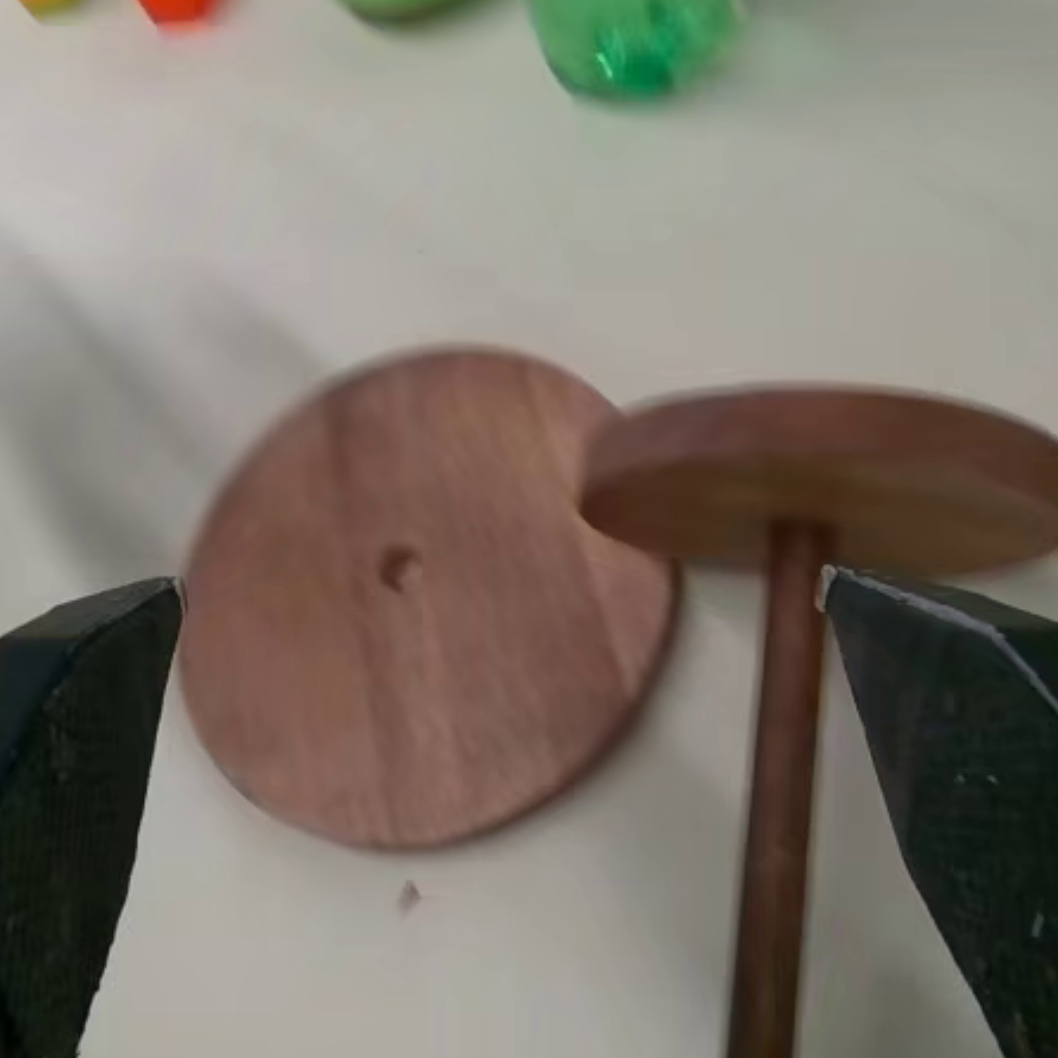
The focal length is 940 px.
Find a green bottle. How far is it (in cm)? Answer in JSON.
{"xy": [629, 22], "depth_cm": 29.6}
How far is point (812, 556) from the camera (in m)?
0.178
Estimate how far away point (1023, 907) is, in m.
0.069
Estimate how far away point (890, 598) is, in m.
0.089
